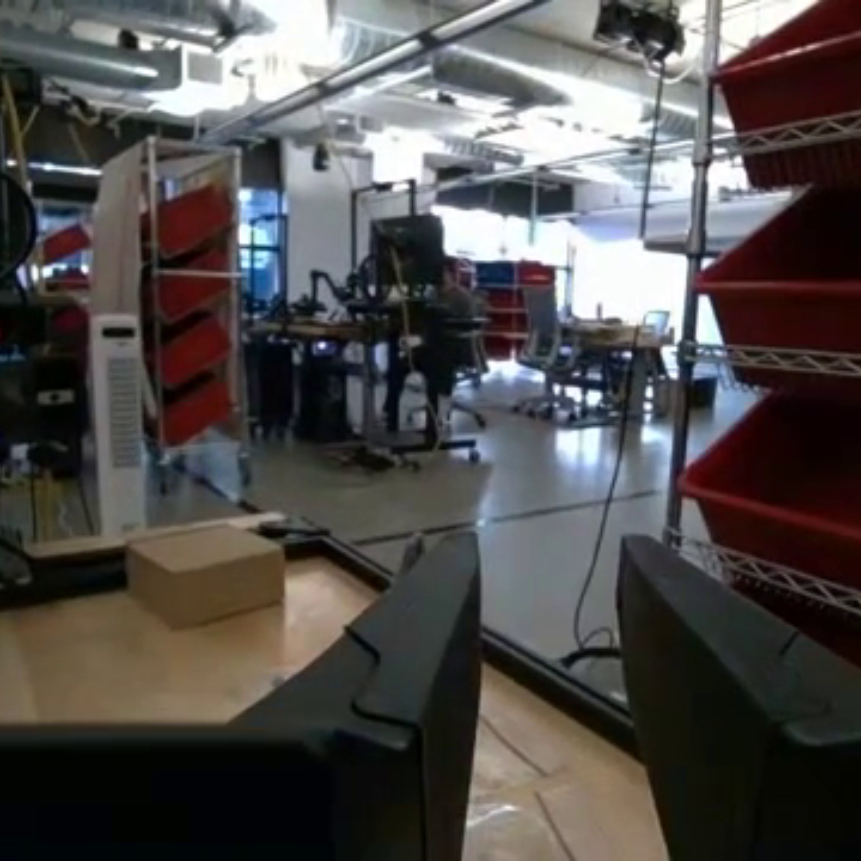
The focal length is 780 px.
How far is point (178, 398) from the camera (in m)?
4.534
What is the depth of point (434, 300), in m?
5.043
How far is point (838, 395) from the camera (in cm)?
111.3
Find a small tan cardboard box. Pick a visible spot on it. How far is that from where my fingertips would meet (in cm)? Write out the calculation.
Where the fingertips would meet: at (540, 565), depth ≈ 10.9 cm
Small tan cardboard box: at (204, 572), depth ≈ 65.2 cm
Ahead = object depth − fingertip depth = 65.2 − 10.9 = 54.3 cm
Right of the fingertips ≈ -23.1 cm
Down from the fingertips ≈ 9.9 cm
Total distance = √(ahead² + right² + down²) = √(54.3² + (-23.1)² + 9.9²) = 59.8 cm
